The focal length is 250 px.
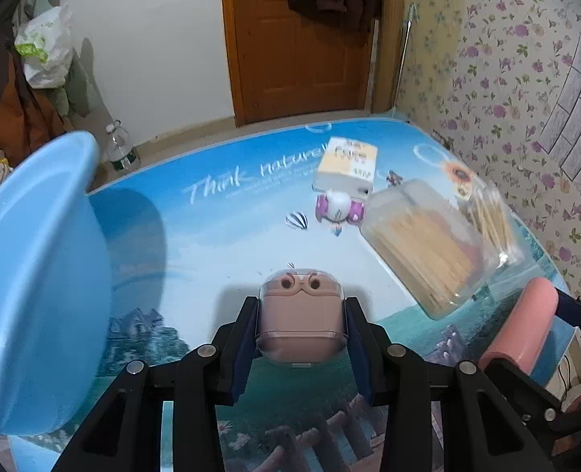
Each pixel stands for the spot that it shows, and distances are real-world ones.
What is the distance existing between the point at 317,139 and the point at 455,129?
3.837 ft

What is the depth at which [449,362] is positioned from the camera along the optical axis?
10.9 cm

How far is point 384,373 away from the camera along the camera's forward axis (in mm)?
69

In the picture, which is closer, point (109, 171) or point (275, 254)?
point (275, 254)

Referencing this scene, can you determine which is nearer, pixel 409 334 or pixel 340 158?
pixel 409 334

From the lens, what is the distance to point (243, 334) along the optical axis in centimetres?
8.8

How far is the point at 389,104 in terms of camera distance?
1294 mm

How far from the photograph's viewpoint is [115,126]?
3.194ft

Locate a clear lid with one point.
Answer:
(299, 317)

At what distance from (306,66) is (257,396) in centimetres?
155.1

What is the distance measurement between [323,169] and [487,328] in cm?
17.2

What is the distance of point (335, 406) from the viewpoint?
0.335ft

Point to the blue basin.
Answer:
(41,274)

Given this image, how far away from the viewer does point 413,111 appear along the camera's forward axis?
1.217 metres

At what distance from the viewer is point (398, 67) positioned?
1094mm

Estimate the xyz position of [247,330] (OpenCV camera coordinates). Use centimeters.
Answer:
(-1.7, 3.8, 9.3)

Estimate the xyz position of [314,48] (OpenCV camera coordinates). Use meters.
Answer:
(0.128, -1.093, 1.127)

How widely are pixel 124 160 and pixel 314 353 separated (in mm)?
1447

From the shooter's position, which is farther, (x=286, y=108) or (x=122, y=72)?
(x=286, y=108)
